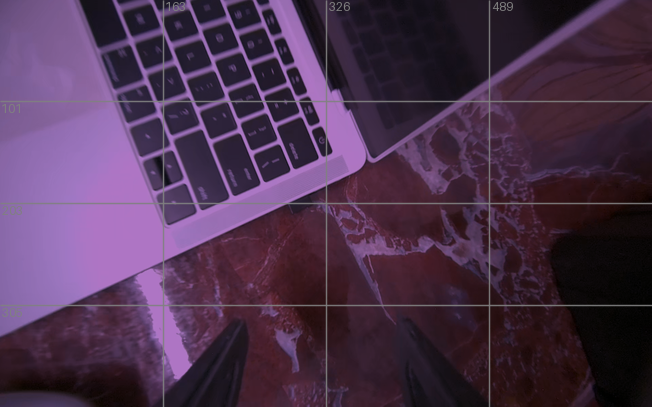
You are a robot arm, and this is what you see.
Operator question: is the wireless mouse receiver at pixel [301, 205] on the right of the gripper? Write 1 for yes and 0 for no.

0

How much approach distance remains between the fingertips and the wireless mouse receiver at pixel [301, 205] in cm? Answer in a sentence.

Projected onto the approach axis, the distance from the fingertips to the wireless mouse receiver at pixel [301, 205] comes to 6.3 cm.

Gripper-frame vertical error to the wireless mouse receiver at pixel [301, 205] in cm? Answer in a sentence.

Viewed through the wrist-mounted camera, the wireless mouse receiver at pixel [301, 205] is displaced vertically from the gripper's boresight by 2.2 cm up.

